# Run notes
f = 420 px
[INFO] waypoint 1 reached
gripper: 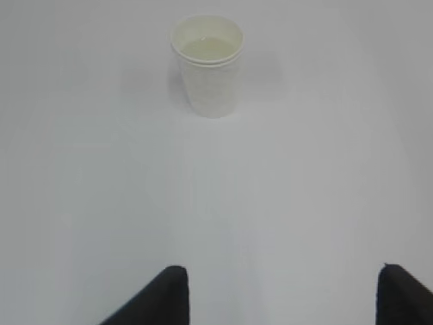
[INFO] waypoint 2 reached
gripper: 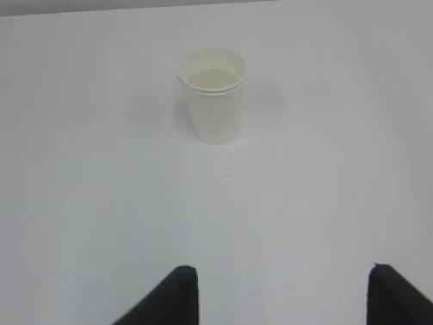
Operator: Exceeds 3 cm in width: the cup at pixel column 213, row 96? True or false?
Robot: True.
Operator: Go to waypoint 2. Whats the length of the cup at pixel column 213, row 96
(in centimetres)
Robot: About 10.1 cm.
